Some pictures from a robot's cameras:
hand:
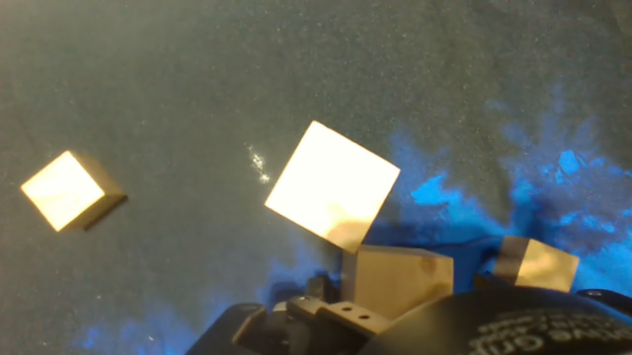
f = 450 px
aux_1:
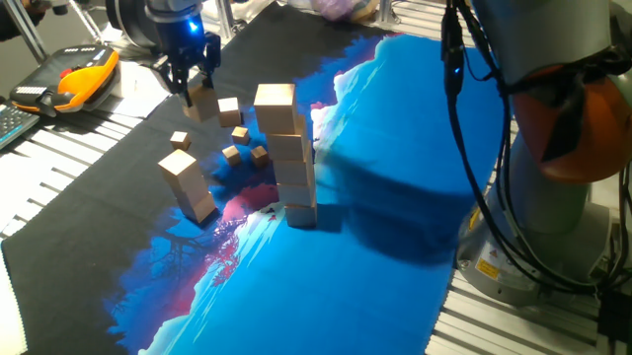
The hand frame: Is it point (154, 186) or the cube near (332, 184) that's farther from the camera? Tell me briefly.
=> Point (154, 186), by depth.
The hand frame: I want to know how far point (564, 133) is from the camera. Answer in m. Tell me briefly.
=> Approximately 0.279 meters.
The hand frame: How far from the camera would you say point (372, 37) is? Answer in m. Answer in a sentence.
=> It's 0.274 meters away.
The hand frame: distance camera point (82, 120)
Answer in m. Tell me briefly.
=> 0.258 meters or so.
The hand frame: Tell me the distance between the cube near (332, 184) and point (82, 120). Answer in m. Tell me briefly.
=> Looks like 0.153 meters.
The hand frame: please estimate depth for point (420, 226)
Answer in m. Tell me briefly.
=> Close to 0.269 meters.
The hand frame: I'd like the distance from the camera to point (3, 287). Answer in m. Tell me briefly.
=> Around 0.250 meters.
